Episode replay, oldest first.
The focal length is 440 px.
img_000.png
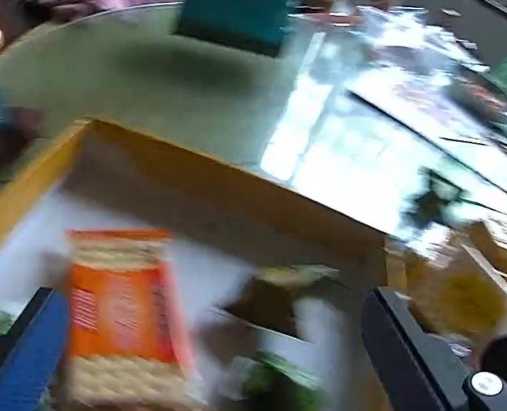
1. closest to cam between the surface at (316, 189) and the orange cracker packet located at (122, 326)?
the orange cracker packet located at (122, 326)
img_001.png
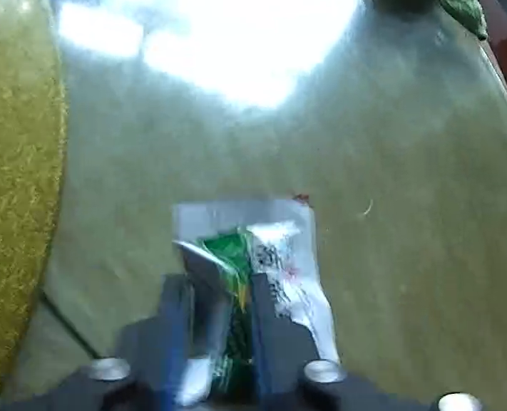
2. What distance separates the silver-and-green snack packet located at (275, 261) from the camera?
4.9in
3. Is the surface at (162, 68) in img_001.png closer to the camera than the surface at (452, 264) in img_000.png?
yes
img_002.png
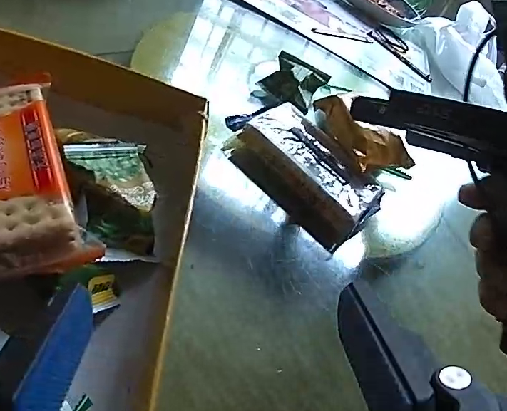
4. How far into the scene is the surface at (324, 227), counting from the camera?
12.2in
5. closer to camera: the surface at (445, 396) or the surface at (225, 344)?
the surface at (445, 396)
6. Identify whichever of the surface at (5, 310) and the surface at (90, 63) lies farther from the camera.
the surface at (90, 63)
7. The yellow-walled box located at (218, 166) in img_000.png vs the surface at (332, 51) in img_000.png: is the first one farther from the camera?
no
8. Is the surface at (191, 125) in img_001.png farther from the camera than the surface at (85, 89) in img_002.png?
no
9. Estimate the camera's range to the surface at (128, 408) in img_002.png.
6.7in
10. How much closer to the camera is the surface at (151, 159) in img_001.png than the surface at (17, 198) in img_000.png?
2.7in
